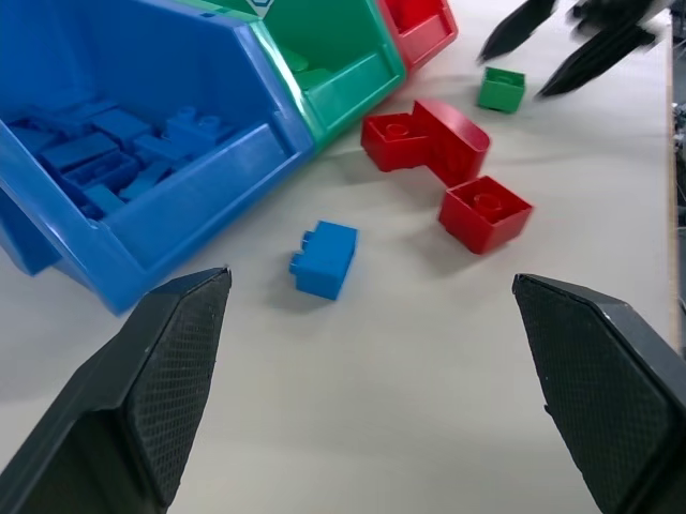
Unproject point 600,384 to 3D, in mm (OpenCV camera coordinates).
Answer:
(43, 21, 69)

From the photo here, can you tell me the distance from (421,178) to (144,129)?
15.9 centimetres

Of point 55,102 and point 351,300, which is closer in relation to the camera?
point 351,300

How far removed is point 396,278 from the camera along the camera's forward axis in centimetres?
19.5

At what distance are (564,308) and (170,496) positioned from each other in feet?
0.255

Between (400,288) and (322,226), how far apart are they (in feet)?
0.148

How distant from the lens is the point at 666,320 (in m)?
0.189

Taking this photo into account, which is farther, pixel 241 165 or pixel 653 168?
pixel 653 168

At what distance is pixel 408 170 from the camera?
259 mm

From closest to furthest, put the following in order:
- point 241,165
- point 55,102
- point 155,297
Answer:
point 155,297, point 241,165, point 55,102

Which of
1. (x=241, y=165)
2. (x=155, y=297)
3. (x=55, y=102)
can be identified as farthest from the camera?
(x=55, y=102)

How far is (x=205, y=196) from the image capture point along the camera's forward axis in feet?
0.538

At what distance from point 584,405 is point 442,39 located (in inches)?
13.34

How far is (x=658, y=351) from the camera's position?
0.208 feet

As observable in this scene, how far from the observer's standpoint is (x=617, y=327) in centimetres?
6.8

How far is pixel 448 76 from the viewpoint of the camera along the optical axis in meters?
0.366

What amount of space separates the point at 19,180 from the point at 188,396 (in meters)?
0.095

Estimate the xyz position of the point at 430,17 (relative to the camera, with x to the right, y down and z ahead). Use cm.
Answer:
(7.1, -19.3, 33.5)

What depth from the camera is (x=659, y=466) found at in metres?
0.058

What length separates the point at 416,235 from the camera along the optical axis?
21.8cm

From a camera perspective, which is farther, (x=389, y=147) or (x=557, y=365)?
(x=389, y=147)

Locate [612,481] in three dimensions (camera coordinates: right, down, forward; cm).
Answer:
(4.3, 3.6, 6.6)

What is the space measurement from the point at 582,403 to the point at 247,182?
0.481 ft
